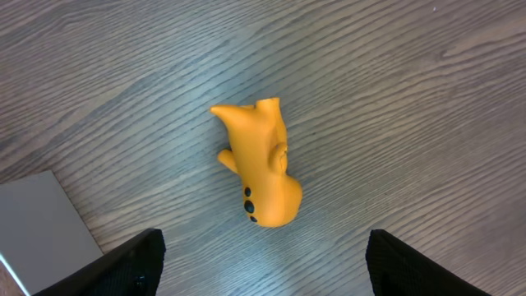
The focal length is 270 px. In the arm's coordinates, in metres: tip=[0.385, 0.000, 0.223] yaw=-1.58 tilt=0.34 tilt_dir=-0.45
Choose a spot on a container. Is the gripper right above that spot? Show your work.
Container: pixel (41, 226)
Where the gripper would land: (234, 158)
Gap right in the image ≈ -0.190 m
Gap up in the image ≈ -0.064 m
Image right, in the arm's axes = (cos(yaw), sin(yaw)) = (cos(-1.58), sin(-1.58)) = (-0.009, -1.000)
Image up, in the arm's axes = (-sin(yaw), cos(yaw)) = (1.000, -0.009)
Move = gap right * image right + gap up * image up = -0.190 * (-0.009, -1.000) + (-0.064) * (1.000, -0.009) = (-0.062, 0.191) m
Goal = tip + move = (0.385, 0.000) + (-0.062, 0.191) = (0.323, 0.191) m
Length of the move = sqrt((-0.062)^2 + 0.191^2) = 0.201 m
Lined up (within 0.02 m)? 0.201 >= 0.02, so no
